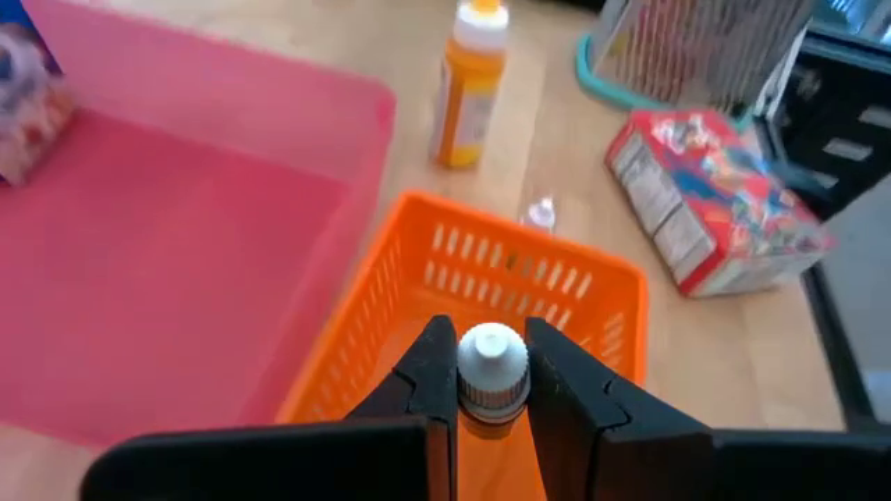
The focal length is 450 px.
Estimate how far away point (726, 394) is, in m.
0.226
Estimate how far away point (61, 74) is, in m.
0.252
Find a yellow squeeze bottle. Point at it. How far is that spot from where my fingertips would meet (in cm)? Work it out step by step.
Where the fingertips would meet: pixel (491, 333), depth ≈ 11.0 cm
Yellow squeeze bottle: pixel (478, 42), depth ≈ 22.9 cm
Forward = object depth − fingertip depth = 22.9 − 11.0 = 11.9 cm
Right of the fingertips ≈ 0.5 cm
Down from the fingertips ≈ -12.7 cm
Distance = √(forward² + right² + down²) = √(11.9² + 0.5² + (-12.7)²) = 17.4 cm
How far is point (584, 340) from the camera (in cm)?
21.1
